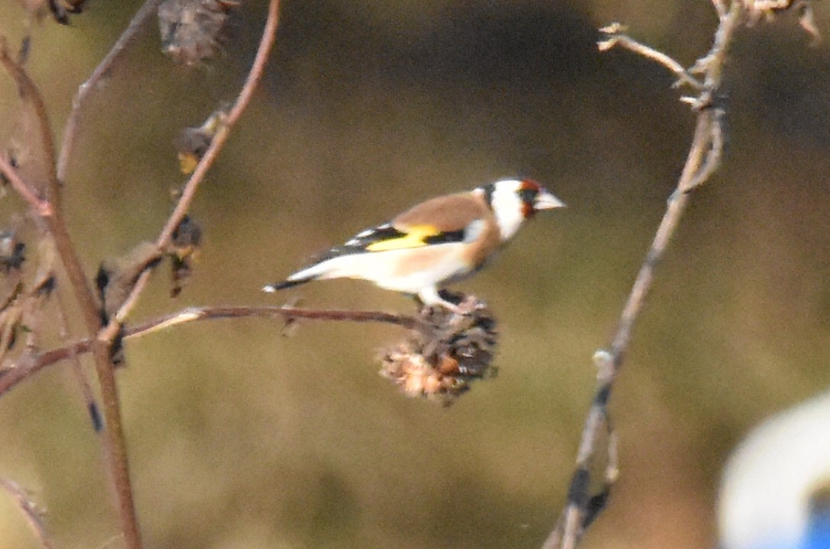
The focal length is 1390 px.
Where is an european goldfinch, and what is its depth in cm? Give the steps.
Location: (432, 242)
Edges: (267, 291), (554, 197)
Size in the image = √((554 − 267)² + (291 − 197)²) = 302 px
Real size ≈ 13.6 cm
Depth = focal length × real size / size in the image = 1390 × 13.6 / 302 = 62.6 cm
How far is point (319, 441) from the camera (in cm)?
75.9
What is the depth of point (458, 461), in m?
0.777
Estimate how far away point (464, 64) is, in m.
0.759
